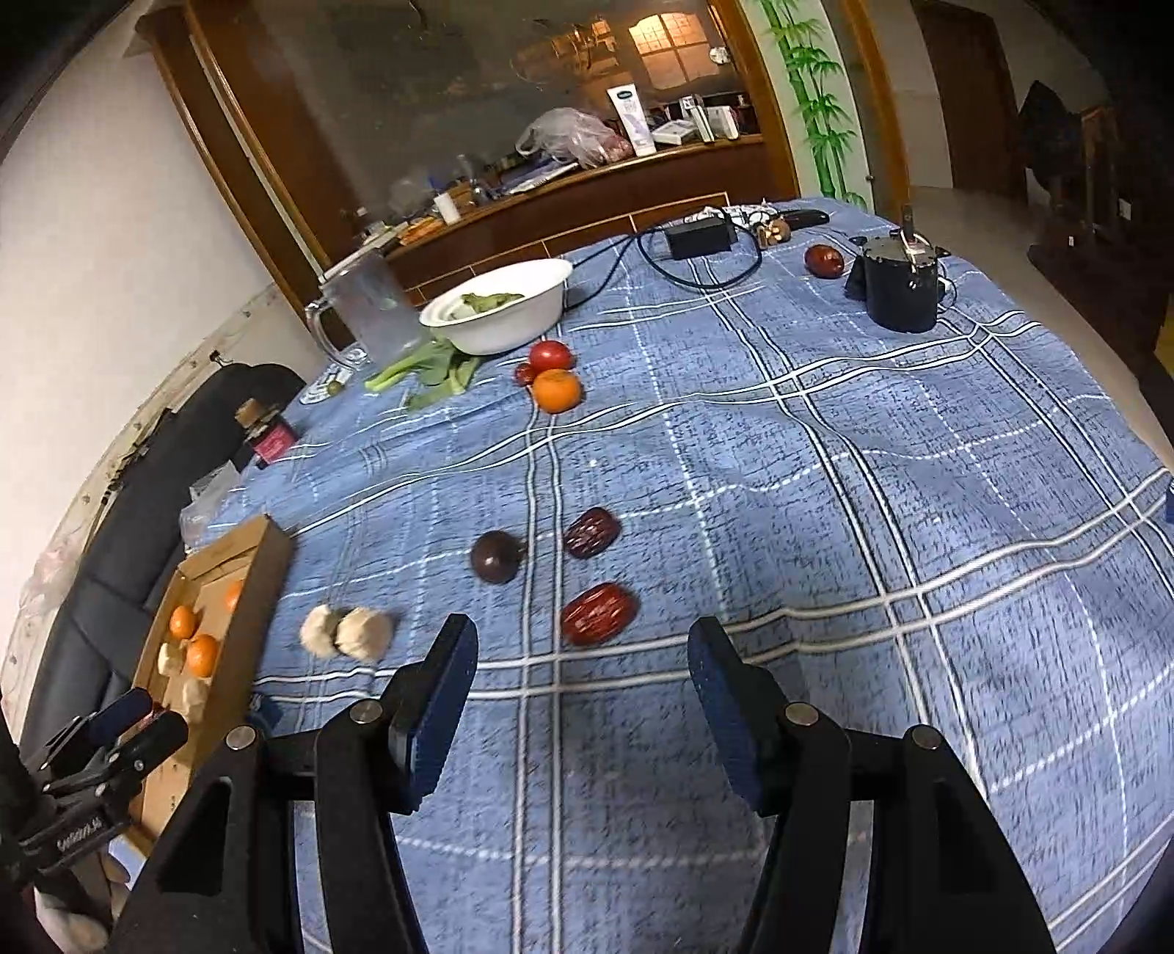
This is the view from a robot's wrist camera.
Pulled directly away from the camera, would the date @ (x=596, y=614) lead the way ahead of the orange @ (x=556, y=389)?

no

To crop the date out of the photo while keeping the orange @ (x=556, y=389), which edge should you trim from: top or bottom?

bottom

